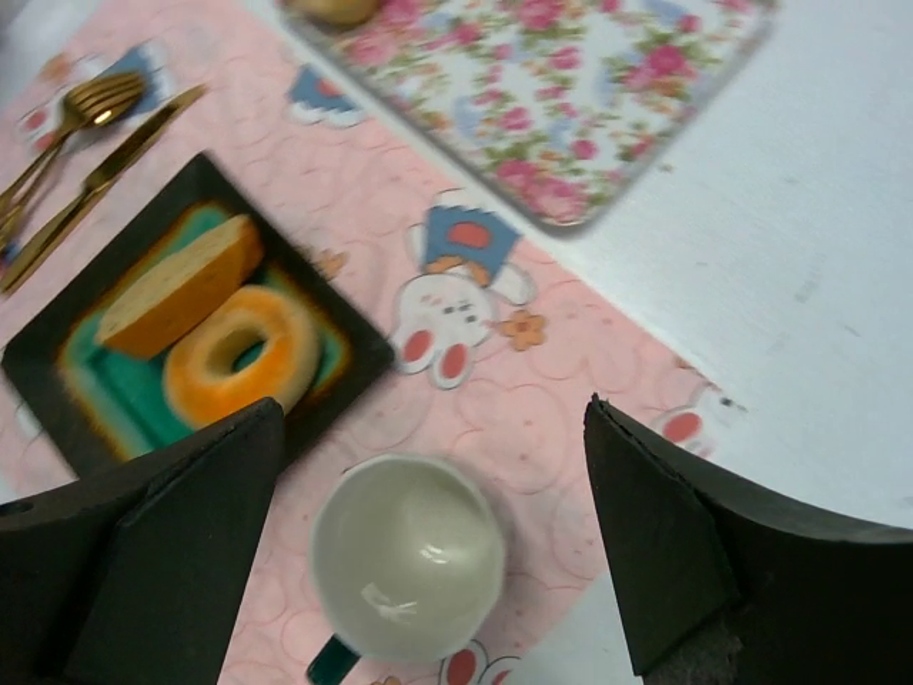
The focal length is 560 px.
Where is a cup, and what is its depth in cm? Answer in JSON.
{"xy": [407, 555], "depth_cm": 27.7}
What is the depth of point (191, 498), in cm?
9.4
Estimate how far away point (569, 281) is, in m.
0.347
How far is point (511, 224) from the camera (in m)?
0.360
